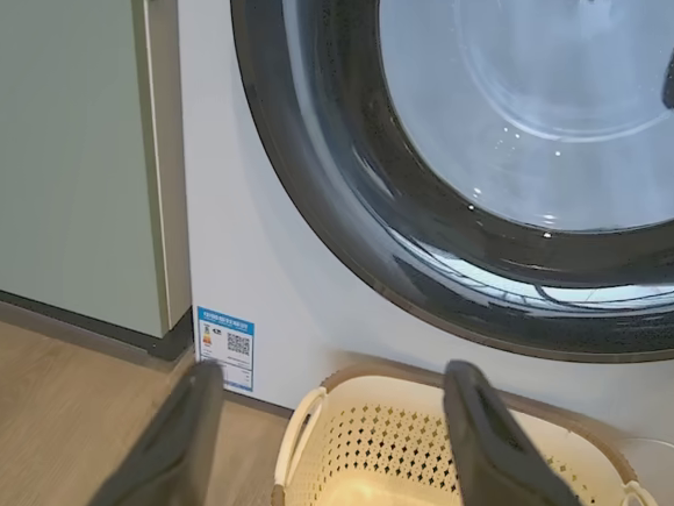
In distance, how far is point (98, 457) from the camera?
620 mm

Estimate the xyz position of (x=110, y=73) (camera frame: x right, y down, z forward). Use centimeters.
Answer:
(-18.6, -14.7, 47.8)

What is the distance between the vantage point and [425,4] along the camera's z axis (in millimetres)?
398

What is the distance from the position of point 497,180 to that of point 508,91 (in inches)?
2.69

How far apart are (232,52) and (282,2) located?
0.076 metres

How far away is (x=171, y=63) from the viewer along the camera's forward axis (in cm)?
48.0

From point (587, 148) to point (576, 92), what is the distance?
0.041m

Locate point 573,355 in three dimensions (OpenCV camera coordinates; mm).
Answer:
(186, 81, 442)

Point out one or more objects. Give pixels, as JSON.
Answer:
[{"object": "round black-rimmed glass door", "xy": [594, 90]}]

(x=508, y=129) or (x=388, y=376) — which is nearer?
(x=508, y=129)

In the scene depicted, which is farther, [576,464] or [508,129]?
[576,464]

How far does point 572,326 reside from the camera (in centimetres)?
43.3

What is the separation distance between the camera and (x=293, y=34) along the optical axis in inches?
15.48

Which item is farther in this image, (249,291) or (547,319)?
(249,291)

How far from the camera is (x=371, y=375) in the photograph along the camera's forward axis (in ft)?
1.804

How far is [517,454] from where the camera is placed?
75 mm

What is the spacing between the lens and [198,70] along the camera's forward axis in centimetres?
46.0

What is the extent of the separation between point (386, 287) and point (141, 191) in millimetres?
250
